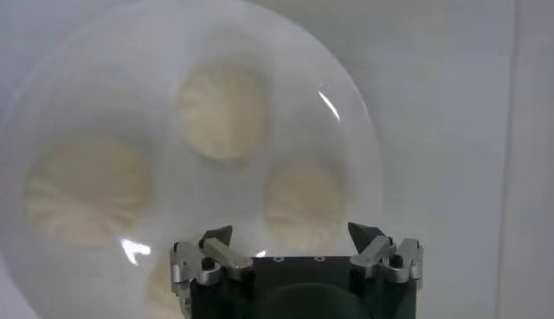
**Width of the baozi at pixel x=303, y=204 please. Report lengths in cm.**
7.7

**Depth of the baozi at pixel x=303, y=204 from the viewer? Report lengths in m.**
0.273

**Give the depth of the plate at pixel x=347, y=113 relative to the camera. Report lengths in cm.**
27.6

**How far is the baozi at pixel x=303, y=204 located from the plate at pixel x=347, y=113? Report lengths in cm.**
9.8

